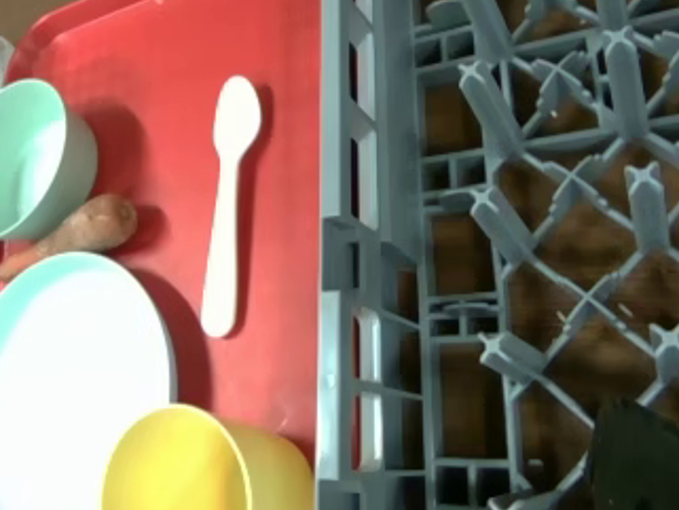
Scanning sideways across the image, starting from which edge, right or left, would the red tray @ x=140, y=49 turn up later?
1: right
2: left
1
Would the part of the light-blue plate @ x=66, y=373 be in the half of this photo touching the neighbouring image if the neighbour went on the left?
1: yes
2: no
1
